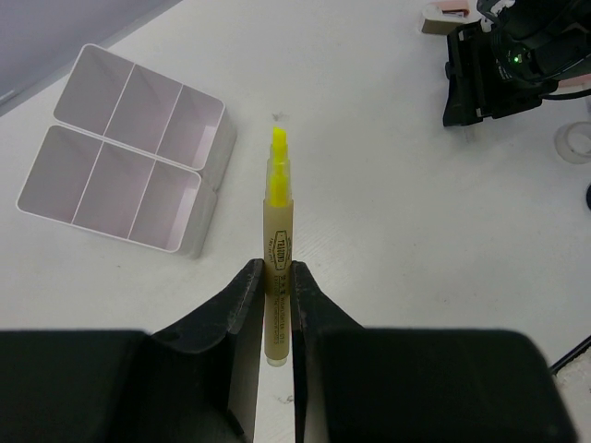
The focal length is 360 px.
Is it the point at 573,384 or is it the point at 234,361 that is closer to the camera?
the point at 234,361

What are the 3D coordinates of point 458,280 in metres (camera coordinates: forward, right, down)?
(0.424, 0.197, 0.063)

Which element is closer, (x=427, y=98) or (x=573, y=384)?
(x=573, y=384)

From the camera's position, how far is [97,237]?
1.563ft

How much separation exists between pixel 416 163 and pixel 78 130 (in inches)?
15.41

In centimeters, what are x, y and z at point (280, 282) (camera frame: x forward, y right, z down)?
(13.8, -0.4, 2.1)

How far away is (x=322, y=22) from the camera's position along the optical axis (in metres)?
0.52

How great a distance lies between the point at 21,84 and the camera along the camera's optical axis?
0.55 meters

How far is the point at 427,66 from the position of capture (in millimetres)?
492

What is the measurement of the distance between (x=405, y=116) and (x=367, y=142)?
64 mm

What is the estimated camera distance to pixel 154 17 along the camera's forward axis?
556 mm

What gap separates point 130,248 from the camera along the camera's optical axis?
468 mm

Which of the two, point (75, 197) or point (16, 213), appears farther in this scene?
point (16, 213)

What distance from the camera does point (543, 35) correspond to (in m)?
0.28

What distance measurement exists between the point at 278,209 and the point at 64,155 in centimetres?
36.1

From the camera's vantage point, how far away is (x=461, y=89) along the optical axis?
0.39 metres

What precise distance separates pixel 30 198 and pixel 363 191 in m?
0.37

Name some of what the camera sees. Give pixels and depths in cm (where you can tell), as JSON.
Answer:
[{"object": "yellow highlighter", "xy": [278, 231], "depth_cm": 13.0}, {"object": "white six-compartment tray", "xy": [130, 151], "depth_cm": 38.8}, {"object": "pink eraser", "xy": [443, 10]}]
